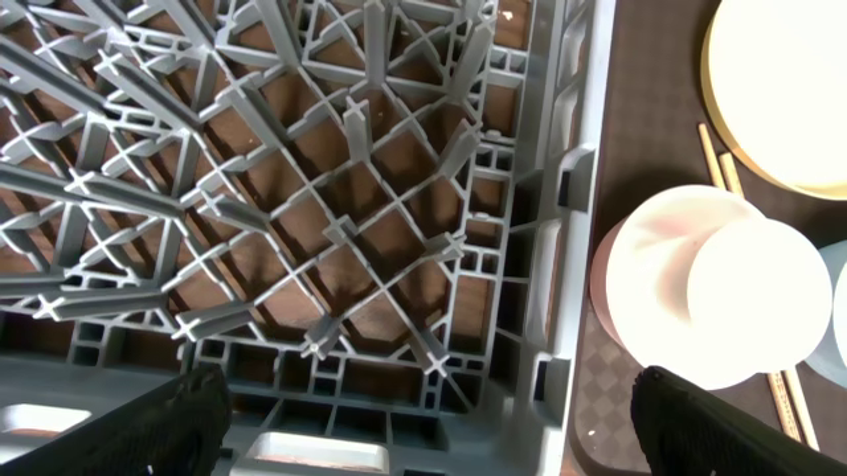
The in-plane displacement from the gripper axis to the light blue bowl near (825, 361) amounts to 0.258 meters to the right and 0.120 meters down.
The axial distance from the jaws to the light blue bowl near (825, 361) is 0.142 meters.
